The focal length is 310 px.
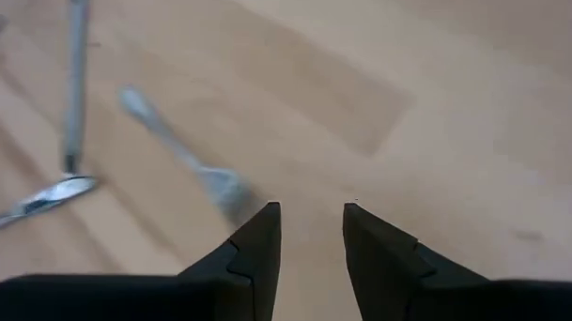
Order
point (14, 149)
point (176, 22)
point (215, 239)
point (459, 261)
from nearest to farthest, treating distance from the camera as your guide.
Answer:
1. point (459, 261)
2. point (215, 239)
3. point (176, 22)
4. point (14, 149)

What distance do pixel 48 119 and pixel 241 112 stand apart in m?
0.224

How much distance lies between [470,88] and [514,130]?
1.29 inches

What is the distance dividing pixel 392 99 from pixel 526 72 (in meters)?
0.071

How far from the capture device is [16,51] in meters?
0.338

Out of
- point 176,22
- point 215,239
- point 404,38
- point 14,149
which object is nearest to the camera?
point 404,38

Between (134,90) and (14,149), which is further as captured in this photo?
(14,149)

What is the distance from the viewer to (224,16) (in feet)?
0.798

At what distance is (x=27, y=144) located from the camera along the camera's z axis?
312 millimetres

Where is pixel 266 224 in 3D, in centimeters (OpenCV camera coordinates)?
(-0.5, 1.8, 8.3)

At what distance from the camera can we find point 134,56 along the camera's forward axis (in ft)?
0.895

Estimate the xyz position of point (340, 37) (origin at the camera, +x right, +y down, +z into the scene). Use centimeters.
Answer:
(3.7, -8.4, 20.6)

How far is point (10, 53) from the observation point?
0.341 metres

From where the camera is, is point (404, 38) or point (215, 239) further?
point (215, 239)

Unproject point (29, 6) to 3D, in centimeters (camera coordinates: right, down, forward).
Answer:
(-29.1, -17.5, 34.0)

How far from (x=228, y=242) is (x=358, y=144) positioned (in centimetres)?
13.8

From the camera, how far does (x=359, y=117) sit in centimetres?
19.5

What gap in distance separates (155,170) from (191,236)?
64 millimetres

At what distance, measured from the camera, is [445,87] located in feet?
0.587

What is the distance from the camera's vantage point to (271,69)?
0.222m

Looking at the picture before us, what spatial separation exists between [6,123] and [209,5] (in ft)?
0.893

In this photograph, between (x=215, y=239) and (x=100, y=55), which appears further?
(x=100, y=55)

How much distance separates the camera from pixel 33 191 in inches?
11.82
